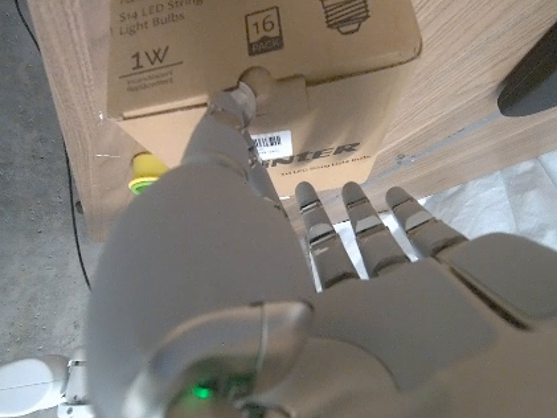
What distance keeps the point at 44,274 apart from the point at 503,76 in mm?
931

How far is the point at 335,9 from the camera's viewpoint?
0.131m

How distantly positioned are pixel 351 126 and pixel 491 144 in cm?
42.1

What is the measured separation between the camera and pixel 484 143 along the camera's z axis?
1.477 feet

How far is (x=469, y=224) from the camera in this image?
64.6 centimetres

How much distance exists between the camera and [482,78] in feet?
0.962

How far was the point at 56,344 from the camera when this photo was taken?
694mm

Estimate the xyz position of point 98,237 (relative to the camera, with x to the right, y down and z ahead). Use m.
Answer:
(-0.439, 0.066, 0.734)

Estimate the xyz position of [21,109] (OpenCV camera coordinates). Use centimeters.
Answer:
(-64.5, -22.9, 77.5)

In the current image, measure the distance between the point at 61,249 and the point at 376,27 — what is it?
2.828ft

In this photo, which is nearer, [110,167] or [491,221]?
[110,167]

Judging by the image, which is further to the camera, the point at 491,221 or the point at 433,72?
the point at 491,221

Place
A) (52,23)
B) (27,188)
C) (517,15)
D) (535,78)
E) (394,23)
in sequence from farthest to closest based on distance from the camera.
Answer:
(27,188) → (535,78) → (517,15) → (52,23) → (394,23)

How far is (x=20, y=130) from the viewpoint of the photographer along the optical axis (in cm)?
76.3

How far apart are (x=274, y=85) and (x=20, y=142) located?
2.946 ft

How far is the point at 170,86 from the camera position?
0.438ft

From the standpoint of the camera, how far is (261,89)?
0.427 feet

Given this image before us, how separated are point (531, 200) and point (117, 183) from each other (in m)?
0.737

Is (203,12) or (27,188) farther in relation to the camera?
(27,188)

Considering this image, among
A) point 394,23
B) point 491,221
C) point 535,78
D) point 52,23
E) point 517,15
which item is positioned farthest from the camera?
point 491,221

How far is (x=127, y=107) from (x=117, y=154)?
0.840 feet

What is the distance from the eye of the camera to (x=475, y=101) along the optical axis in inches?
13.10

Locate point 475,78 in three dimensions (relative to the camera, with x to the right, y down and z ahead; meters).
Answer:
(0.199, -0.120, 0.292)
